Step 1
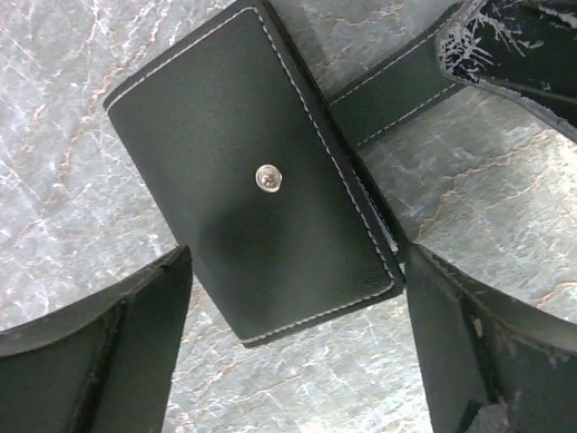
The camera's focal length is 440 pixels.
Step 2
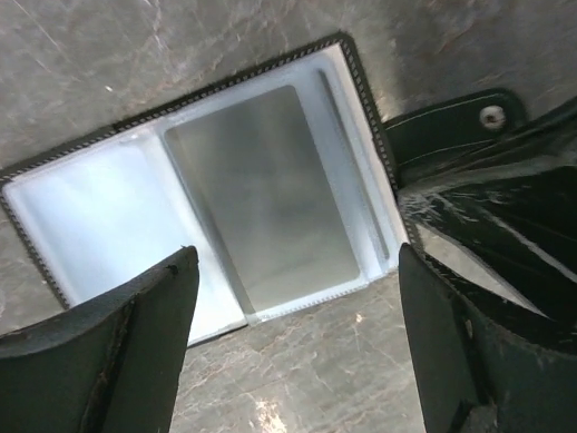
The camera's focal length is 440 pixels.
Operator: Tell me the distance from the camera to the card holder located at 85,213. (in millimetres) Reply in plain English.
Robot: The camera is 189 mm from the card holder located at 85,213.
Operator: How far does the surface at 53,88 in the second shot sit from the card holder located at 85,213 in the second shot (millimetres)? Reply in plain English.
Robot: That's roughly 52 mm.
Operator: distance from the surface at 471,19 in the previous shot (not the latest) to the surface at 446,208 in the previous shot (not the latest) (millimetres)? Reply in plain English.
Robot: 64 mm or so.
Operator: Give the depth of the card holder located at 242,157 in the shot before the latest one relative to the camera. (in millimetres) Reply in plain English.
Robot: About 144 mm from the camera.
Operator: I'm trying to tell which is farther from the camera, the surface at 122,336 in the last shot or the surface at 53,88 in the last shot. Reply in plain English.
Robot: The farther one is the surface at 53,88 in the last shot.
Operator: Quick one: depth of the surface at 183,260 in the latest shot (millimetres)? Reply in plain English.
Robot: Its depth is about 134 mm.
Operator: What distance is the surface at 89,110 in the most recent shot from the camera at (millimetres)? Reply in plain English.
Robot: Roughly 178 mm from the viewpoint.
